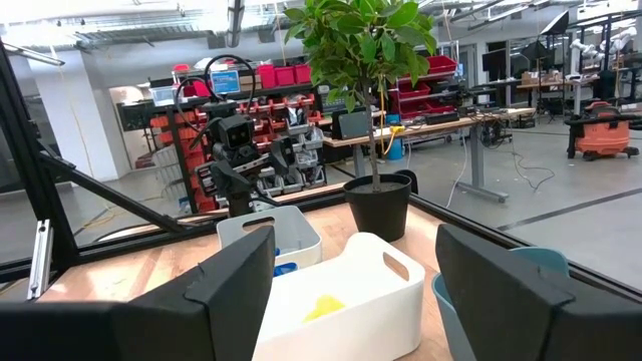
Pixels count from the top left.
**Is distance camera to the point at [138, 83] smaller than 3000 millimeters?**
No

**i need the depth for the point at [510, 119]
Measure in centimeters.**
I'd estimate 274.8 centimeters.

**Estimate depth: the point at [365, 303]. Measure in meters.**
That's 0.280 meters.

